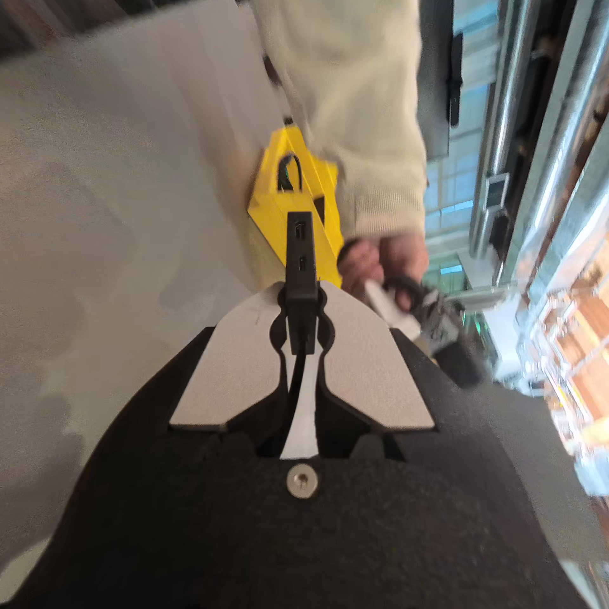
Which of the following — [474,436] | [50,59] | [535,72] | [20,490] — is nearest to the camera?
[474,436]

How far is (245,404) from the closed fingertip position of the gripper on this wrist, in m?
0.085

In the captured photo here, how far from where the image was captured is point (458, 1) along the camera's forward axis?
10.968 ft

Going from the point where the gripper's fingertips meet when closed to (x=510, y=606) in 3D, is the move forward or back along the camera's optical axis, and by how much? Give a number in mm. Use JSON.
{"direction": "back", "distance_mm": 107}

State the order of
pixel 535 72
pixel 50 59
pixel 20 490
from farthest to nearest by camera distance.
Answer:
pixel 535 72
pixel 50 59
pixel 20 490

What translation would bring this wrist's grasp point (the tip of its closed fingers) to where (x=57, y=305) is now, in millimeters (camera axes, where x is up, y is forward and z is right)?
(-11, 10, -147)

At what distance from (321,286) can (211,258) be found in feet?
0.697

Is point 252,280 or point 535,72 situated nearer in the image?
point 252,280

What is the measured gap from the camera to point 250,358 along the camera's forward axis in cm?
8.1

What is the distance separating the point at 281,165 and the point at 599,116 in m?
4.631

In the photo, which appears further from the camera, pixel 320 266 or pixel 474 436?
pixel 320 266

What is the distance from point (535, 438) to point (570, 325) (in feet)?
17.372

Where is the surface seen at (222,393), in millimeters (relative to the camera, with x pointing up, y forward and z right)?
(-24, 70, -23)

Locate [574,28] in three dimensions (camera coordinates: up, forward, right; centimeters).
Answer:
(247.4, 228.9, 241.7)

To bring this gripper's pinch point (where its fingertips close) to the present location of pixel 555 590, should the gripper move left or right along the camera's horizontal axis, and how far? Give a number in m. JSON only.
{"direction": "right", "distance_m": 0.040}

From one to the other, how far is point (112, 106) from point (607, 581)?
6498mm

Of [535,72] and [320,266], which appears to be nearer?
[320,266]

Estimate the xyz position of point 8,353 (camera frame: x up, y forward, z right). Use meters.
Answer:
(-0.025, 0.131, -0.151)

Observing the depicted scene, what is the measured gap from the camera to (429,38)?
2.712 meters

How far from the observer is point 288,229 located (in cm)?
12.3

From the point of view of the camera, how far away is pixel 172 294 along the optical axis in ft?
0.762

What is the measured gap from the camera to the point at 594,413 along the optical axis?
152.64 inches

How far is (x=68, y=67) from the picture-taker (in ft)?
0.598

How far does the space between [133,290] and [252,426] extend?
18.3 centimetres

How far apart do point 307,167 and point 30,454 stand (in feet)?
1.780

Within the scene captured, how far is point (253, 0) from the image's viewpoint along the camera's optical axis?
0.716 ft

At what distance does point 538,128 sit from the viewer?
3524mm
